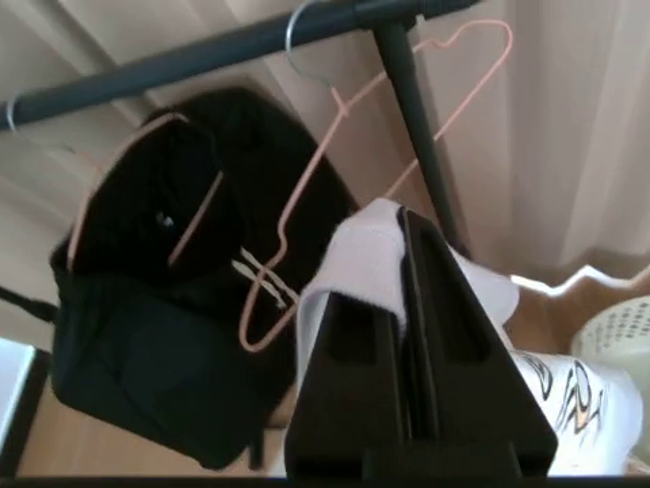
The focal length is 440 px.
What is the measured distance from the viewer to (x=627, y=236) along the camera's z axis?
0.984 meters

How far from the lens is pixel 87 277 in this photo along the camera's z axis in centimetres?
44.6

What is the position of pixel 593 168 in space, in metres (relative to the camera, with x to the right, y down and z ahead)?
(0.502, -0.141, 0.774)

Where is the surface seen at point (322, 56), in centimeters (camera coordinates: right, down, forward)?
(-0.1, -26.2, 61.2)

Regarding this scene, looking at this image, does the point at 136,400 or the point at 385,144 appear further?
the point at 385,144

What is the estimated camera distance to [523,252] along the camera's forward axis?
112.5 cm

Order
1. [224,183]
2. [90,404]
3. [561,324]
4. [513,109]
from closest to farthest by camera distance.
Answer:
[90,404]
[224,183]
[513,109]
[561,324]

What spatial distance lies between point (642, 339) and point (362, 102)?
97.8cm

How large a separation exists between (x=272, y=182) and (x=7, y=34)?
396mm

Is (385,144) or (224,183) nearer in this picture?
(224,183)

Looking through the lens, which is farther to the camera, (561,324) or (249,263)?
(561,324)

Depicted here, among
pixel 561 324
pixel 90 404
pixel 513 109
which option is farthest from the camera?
pixel 561 324

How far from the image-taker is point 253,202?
577 millimetres

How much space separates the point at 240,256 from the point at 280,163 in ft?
0.547

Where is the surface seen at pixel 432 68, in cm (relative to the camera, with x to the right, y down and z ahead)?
(15.0, -24.2, 59.3)

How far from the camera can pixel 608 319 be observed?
3.039 ft

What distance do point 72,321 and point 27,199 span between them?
606 millimetres

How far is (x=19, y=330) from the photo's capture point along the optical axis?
161.6 centimetres

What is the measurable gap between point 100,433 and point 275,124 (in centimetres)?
141.7

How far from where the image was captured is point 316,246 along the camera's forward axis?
723 millimetres

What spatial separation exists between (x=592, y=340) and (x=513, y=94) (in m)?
0.630

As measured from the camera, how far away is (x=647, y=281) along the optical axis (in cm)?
115.7

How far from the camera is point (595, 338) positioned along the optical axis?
3.159ft
